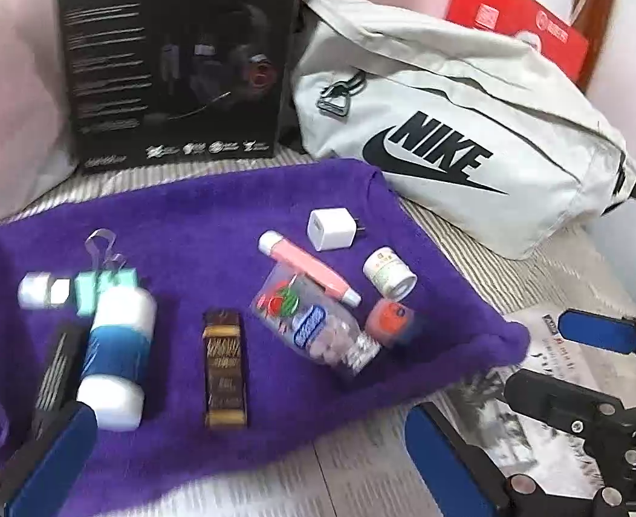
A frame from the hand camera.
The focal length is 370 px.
1. Work out which of the spot at pixel (434, 329) and the spot at pixel (350, 138) is closer to the camera.
the spot at pixel (434, 329)
2. Does the spot at pixel (487, 430) lie farther from the camera than the spot at pixel (17, 375)? (Y/N)
Y
3. I'd like the distance from the camera to the spot at pixel (434, 337).
0.255 m
4. Please estimate how far the spot at pixel (350, 138) lies from the spot at pixel (221, 310).
0.225 m
